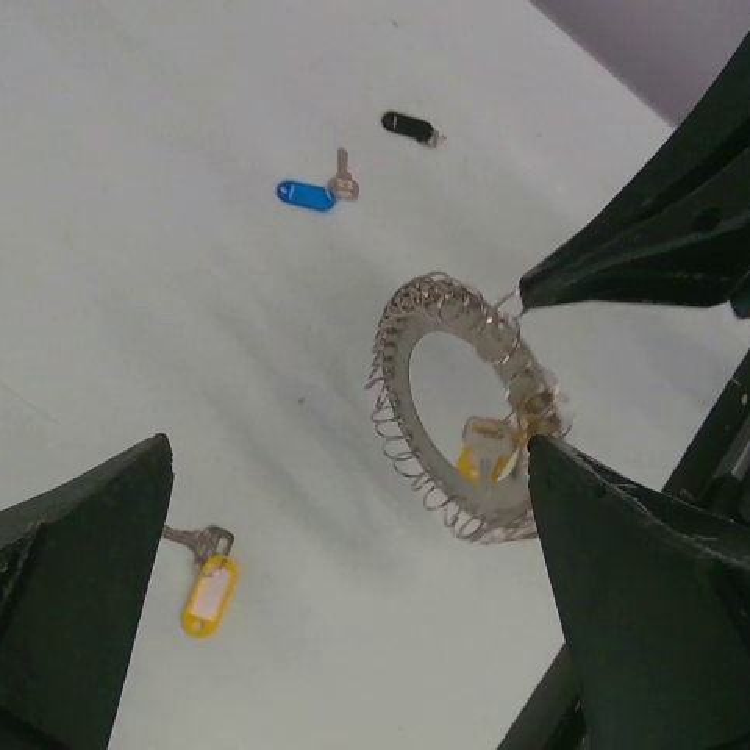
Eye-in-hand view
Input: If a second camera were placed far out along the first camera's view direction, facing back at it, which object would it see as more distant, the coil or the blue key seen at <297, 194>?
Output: the coil
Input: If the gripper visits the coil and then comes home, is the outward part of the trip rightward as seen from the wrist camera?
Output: yes
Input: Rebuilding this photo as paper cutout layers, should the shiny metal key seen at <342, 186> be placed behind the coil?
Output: yes
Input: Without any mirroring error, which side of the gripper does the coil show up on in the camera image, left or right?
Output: right
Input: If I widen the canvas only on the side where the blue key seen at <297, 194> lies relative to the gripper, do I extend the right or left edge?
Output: left
